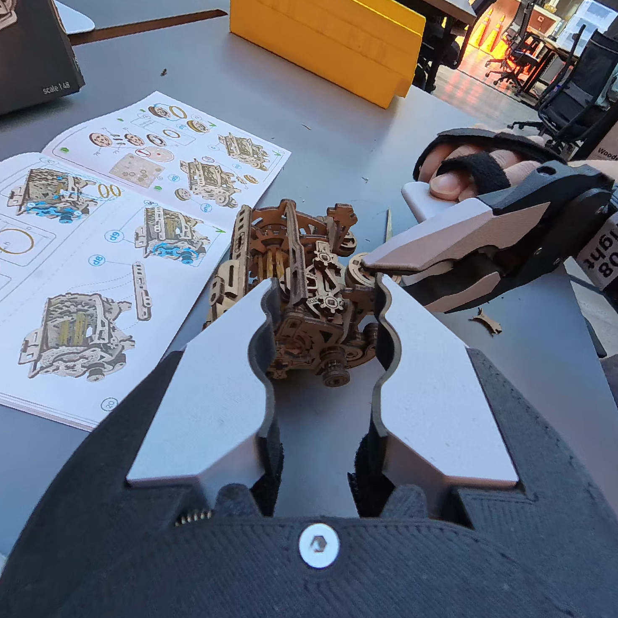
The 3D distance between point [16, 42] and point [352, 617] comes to 0.352 meters.
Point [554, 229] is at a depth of 0.182 meters.
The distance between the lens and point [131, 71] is 0.353 meters.
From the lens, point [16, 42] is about 0.238 meters away.
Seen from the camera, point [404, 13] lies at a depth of 0.590 meters.
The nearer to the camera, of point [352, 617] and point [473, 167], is point [352, 617].
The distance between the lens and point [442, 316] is 0.268 meters.
